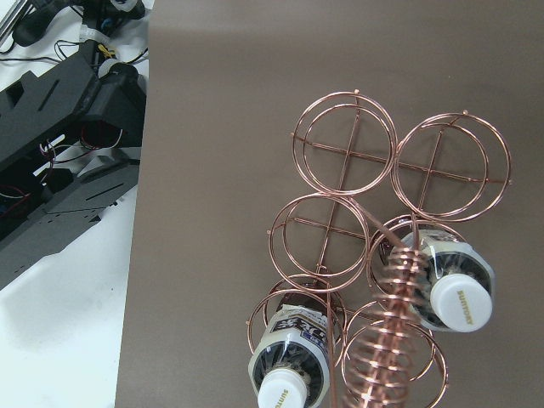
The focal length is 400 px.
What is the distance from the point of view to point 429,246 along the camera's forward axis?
28.0cm

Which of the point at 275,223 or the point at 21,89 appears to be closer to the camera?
the point at 275,223

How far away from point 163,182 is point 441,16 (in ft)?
1.200

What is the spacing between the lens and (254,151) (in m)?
0.468

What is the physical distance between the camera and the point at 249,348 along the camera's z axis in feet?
1.591

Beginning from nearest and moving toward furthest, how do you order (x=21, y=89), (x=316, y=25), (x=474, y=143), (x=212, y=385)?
(x=474, y=143) < (x=316, y=25) < (x=212, y=385) < (x=21, y=89)

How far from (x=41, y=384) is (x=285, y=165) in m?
0.539

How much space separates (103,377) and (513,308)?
58.6 centimetres

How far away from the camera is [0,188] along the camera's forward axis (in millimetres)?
540

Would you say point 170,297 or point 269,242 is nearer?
point 269,242

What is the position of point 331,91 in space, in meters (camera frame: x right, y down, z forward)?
(0.067, -0.129, 0.443)

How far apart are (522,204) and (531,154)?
0.052 meters

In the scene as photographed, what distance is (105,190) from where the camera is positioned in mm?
541

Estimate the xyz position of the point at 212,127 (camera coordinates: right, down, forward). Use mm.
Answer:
(-72, -96, 477)

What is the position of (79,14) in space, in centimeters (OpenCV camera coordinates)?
(-30.2, -30.1, 61.6)

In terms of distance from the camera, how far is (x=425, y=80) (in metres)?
0.420

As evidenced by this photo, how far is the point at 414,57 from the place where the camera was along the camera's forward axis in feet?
1.380

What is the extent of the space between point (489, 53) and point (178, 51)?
347mm

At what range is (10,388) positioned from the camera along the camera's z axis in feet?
2.097

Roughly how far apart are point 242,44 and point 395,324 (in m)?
0.351

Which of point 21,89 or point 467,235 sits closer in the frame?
point 467,235

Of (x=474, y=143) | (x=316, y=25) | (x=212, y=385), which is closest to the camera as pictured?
(x=474, y=143)

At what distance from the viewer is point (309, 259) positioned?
1.513ft
